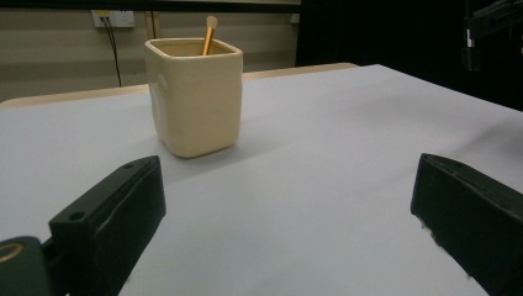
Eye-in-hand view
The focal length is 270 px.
What does the cup measure lengthwise? Roughly is fine. Write "none" for anything that's not in the picture.
Answer:
136 millimetres
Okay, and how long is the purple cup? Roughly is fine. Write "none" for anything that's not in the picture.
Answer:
none
